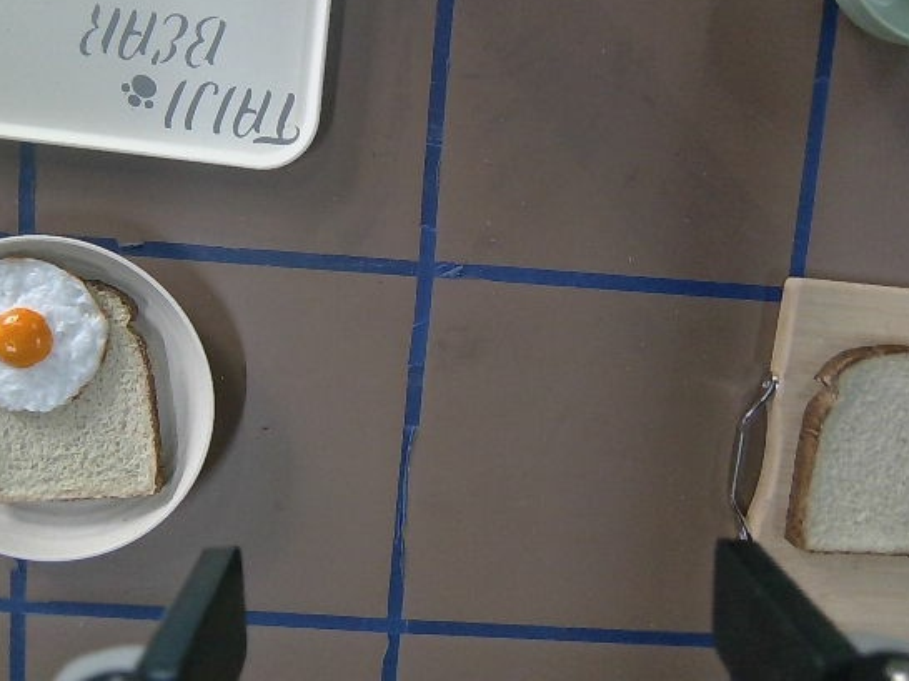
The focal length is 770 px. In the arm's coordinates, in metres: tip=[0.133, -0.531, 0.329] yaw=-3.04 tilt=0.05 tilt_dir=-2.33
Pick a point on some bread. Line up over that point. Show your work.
Bread: at (869, 472)
Spot straight below the gripper: (419, 341)
Offset right in the image ≈ 0.282 m
Offset up in the image ≈ -0.088 m
Image right, in the arm's axes = (cos(yaw), sin(yaw)) = (cos(-3.04), sin(-3.04)) = (-0.995, -0.101)
Image up, in the arm's axes = (-sin(yaw), cos(yaw)) = (0.101, -0.995)
Move = offset right × image right + offset up × image up = 0.282 × (-0.995, -0.101) + (-0.088) × (0.101, -0.995) = (-0.289, 0.059) m
New position = tip + move = (0.133, -0.531) + (-0.289, 0.059) = (-0.156, -0.472) m
Length of the move = √((-0.289)² + 0.059²) = 0.295 m
Lined up to begin with (within 0.02 m)? 0.295 ≥ 0.02, so no
